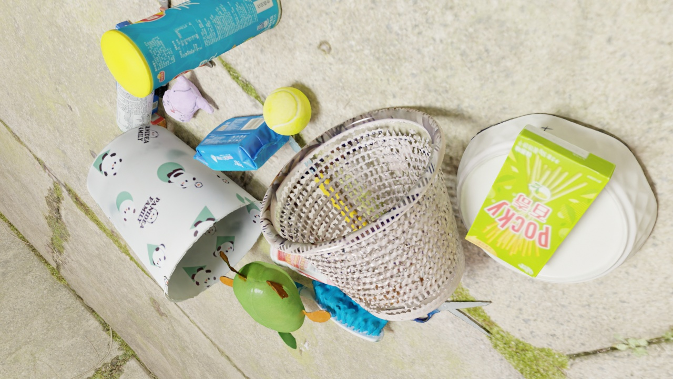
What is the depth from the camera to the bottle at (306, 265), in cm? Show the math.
Opposite edges: (270, 254), (335, 284)
Physical span across the line of sight: about 12.0 cm
Apparent span = sqrt((335 - 270)^2 + (284 - 254)^2) = 72 px
Focal length: about 480 px
Depth = focal length * physical span / apparent span = 480 * 12.0 / 72 = 80.0 cm
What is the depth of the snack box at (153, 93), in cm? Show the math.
Opposite edges: (121, 21), (158, 109)
Physical span across the line of sight: about 16.9 cm
Apparent span = sqrt((158 - 121)^2 + (109 - 21)^2) = 95 px
Depth = focal length * physical span / apparent span = 480 * 16.9 / 95 = 85.4 cm
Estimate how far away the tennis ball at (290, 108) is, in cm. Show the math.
Opposite edges: (262, 111), (311, 111)
Physical span across the line of sight: about 6.6 cm
Apparent span = 311 - 262 = 49 px
Depth = focal length * physical span / apparent span = 480 * 6.6 / 49 = 64.7 cm
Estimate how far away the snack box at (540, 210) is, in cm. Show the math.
Opposite edges: (571, 143), (505, 262)
Physical span across the line of sight: about 13.6 cm
Apparent span = sqrt((571 - 505)^2 + (262 - 143)^2) = 136 px
Depth = focal length * physical span / apparent span = 480 * 13.6 / 136 = 48.0 cm
